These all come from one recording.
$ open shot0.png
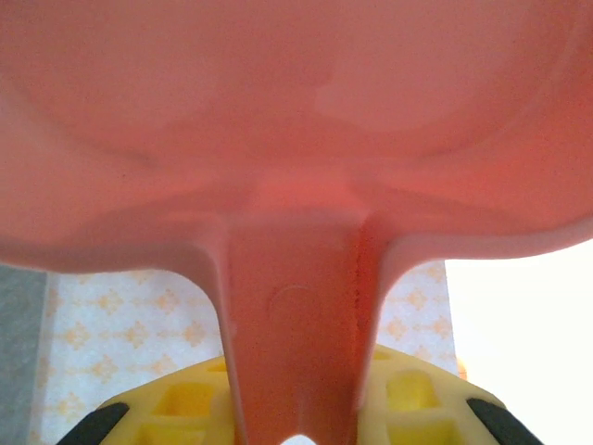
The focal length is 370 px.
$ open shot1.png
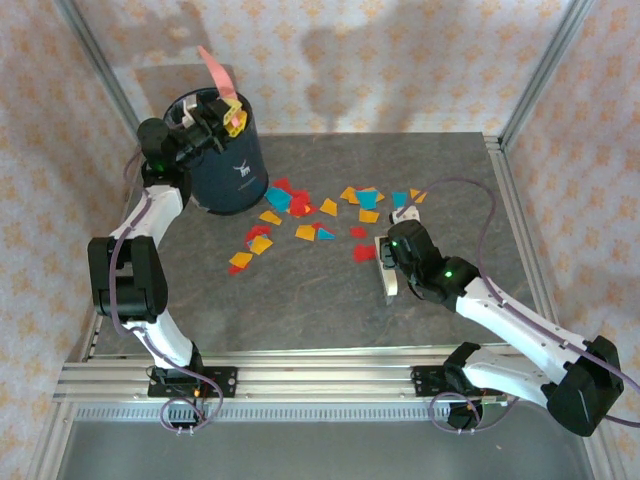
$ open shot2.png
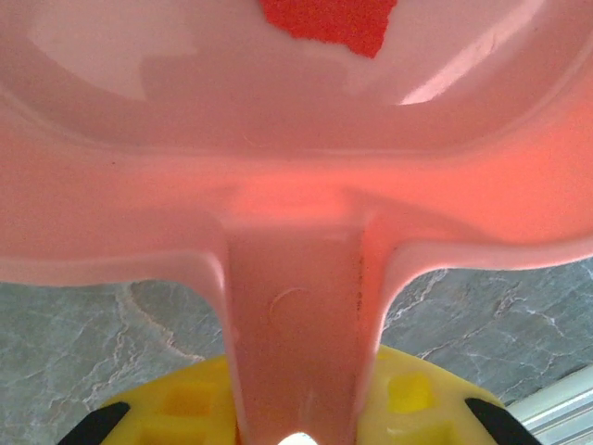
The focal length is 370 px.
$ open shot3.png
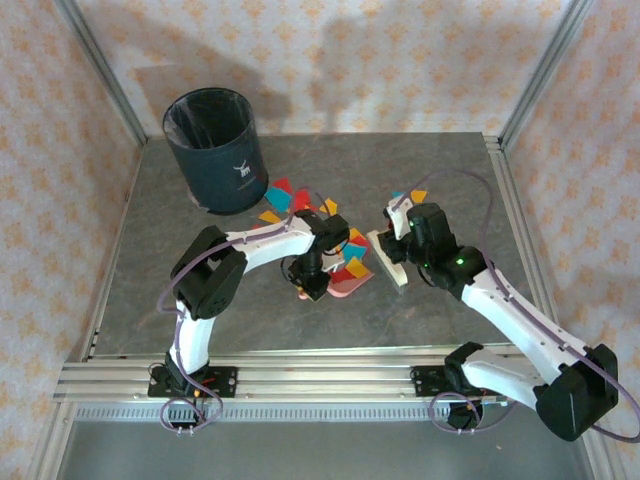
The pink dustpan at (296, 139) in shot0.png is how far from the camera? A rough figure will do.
~8 centimetres
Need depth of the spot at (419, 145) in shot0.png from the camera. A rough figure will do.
~8 centimetres
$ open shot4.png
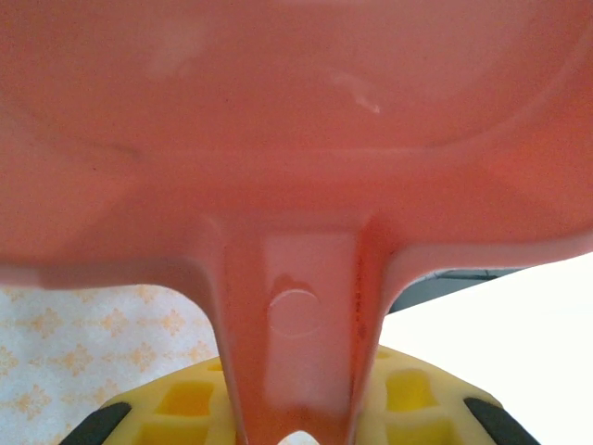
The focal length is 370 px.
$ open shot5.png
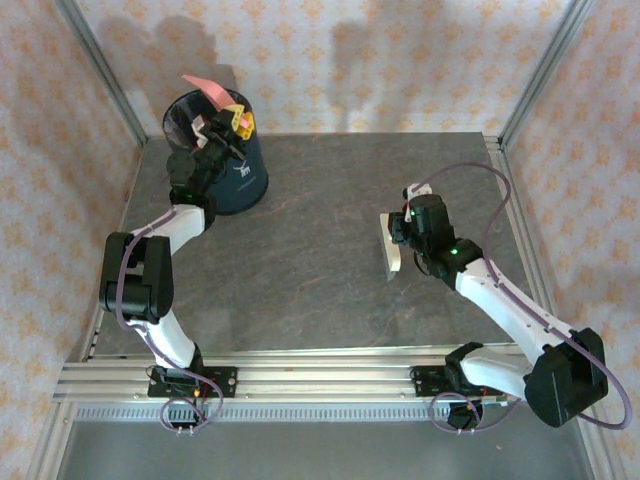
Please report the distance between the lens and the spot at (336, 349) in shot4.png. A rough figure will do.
~7 centimetres
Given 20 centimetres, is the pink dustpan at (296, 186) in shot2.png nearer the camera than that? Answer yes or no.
yes
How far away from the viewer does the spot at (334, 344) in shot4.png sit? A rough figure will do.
~7 centimetres
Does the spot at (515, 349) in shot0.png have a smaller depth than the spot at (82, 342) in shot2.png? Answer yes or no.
no
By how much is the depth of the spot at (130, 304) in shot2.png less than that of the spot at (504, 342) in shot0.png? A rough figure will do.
69 centimetres
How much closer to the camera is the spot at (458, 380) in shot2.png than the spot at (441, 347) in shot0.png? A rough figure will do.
80 centimetres
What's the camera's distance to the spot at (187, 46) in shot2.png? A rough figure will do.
~7 centimetres
